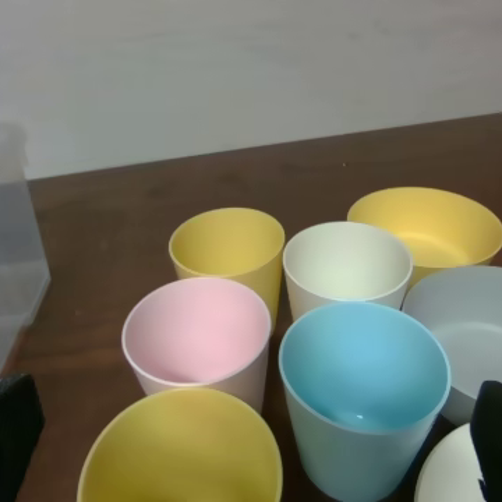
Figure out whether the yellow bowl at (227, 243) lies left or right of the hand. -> Left
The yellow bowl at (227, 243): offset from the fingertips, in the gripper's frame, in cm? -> 1.8cm to the left, 6.3cm down and 23.3cm forward
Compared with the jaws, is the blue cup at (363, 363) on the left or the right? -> Right
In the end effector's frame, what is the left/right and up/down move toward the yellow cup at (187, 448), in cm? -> 3.0cm to the left and 10.2cm down
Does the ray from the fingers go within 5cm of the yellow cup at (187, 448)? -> No
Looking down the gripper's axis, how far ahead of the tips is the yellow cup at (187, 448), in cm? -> Roughly 8.2cm
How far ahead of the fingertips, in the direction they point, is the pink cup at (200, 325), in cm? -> Roughly 16.0cm
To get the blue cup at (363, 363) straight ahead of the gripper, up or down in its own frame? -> Down
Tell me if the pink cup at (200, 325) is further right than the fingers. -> No
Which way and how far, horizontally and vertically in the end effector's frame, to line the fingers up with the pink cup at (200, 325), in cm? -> 3.1cm to the left and 8.6cm down
